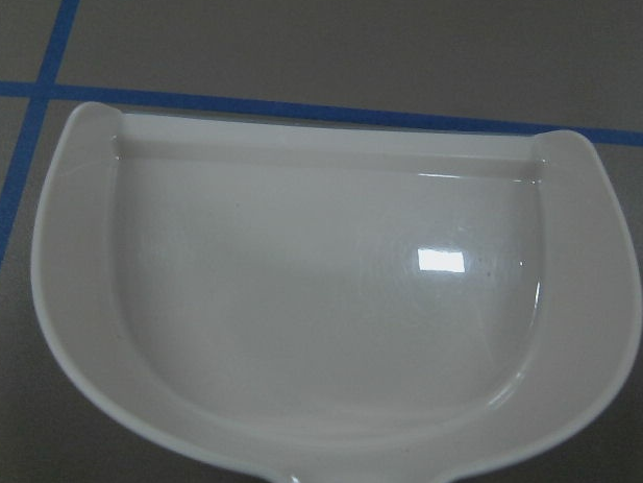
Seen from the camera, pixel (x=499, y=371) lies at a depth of 22 cm.
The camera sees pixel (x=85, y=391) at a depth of 17 cm.
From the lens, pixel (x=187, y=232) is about 24 cm away.
